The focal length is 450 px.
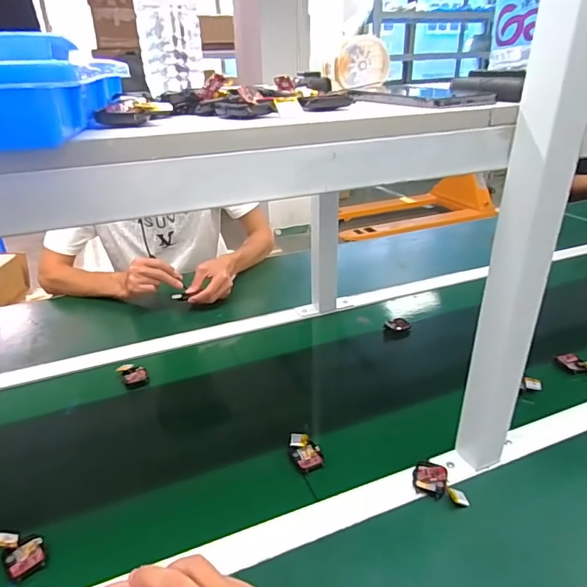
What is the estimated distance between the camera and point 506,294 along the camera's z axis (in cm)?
45.8

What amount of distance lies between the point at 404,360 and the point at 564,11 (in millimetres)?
582

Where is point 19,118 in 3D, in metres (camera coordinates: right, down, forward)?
(-0.150, -0.096, 0.246)

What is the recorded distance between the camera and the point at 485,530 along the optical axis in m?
0.48

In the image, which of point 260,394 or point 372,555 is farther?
point 260,394

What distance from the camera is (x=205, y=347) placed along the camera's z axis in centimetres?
120.5

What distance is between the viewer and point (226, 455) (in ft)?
3.98

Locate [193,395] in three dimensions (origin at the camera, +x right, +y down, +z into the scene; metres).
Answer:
(-0.272, 0.279, 1.219)

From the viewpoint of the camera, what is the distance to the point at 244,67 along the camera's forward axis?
2558 millimetres

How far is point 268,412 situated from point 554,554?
2.652ft

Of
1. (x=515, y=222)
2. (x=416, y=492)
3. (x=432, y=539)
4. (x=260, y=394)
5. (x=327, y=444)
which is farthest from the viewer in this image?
(x=260, y=394)

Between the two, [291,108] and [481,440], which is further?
[481,440]

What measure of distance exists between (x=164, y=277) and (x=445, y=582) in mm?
690

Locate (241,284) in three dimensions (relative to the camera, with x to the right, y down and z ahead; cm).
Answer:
(-12.6, -2.1, 109.0)

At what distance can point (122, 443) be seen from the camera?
1.22 m

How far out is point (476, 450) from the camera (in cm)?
54.4

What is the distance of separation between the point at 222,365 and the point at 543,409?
776 millimetres

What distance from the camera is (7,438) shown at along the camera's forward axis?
1.42 meters

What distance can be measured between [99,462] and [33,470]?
0.42 metres

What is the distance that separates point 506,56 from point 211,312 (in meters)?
0.68

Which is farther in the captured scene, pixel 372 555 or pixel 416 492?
pixel 416 492

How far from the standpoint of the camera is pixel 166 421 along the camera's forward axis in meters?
1.21

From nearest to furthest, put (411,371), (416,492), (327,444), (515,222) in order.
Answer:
(515,222)
(416,492)
(411,371)
(327,444)
